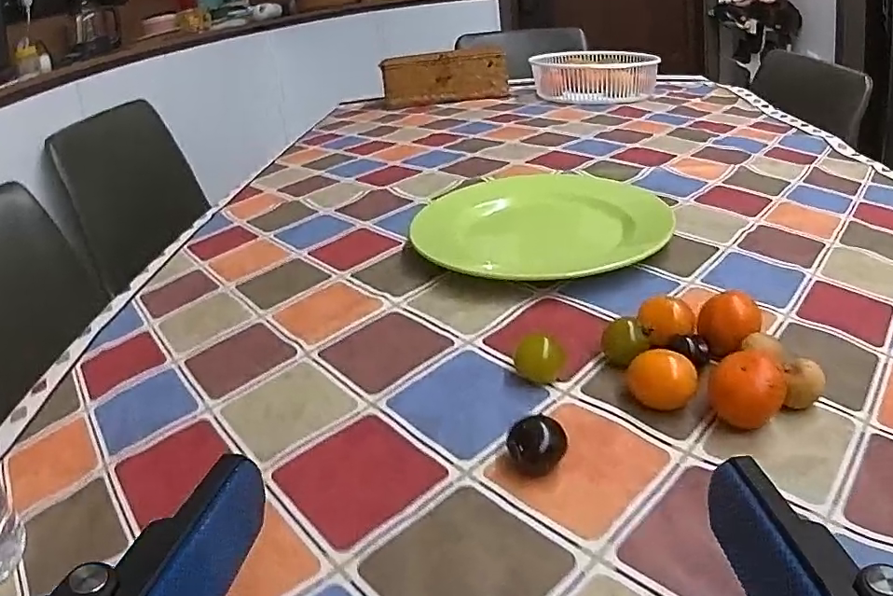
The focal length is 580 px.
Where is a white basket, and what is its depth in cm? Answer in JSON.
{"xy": [592, 74], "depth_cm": 97.5}
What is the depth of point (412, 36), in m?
1.973
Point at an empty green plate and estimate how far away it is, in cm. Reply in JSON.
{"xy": [542, 225], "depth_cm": 49.7}
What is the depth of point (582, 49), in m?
1.423
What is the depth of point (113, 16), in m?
1.345
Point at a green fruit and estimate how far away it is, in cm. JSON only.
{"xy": [539, 358], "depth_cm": 30.7}
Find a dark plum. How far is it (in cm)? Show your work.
Location: (536, 445)
Edges: (512, 468), (558, 422)
Apparent size = sqrt((558 - 512)^2 + (468 - 422)^2) = 65 px
True size: about 3.0 cm
Distance = focal length * true size / apparent size = 580 * 3.0 / 65 = 26.8 cm
